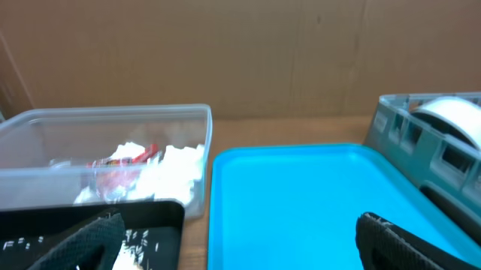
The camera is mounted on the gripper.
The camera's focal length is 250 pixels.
**how far is the black tray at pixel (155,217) off the gripper centerline, left or right in centimetres?**
left 10.5

**Project the fingertip-to-black tray vector onto the approach axis: how long is it in centimetres? Just the number.**
15.5

